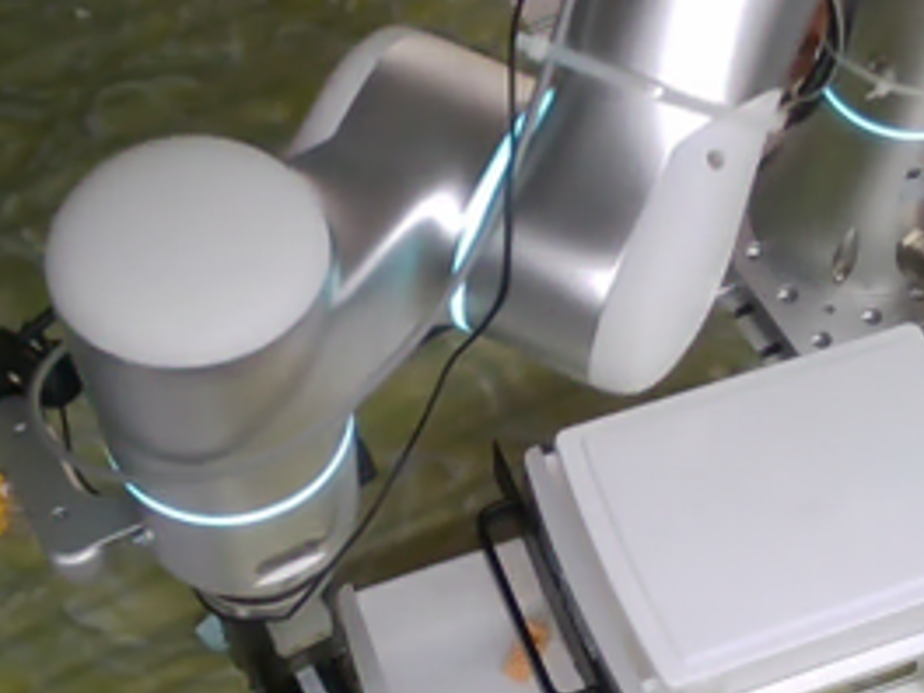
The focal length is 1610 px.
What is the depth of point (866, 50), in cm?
103.9
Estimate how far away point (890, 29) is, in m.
1.014
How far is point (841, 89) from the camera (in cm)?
108.1
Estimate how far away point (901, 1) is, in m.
0.996
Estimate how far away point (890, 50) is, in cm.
102.6
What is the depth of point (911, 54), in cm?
102.0
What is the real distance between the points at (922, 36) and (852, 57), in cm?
5.8
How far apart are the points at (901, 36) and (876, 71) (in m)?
0.035
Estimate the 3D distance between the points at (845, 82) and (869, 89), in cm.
2.1
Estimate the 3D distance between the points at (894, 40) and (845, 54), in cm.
4.7
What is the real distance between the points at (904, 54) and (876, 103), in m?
0.049
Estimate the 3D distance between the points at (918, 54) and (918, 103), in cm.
4.3
